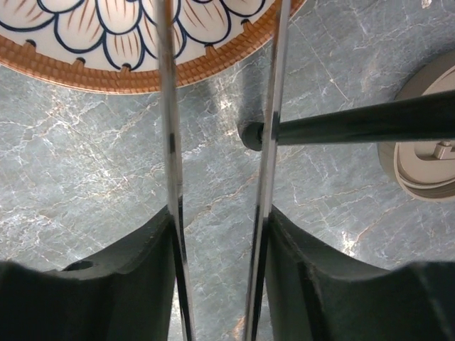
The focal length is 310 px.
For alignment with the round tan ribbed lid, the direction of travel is right.
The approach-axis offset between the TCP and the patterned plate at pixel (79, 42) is 5.9cm.
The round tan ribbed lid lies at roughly 24.6cm from the camera.
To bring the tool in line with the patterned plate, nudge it left.
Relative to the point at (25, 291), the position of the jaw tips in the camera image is higher.
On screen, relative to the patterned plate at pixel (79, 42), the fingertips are lower.
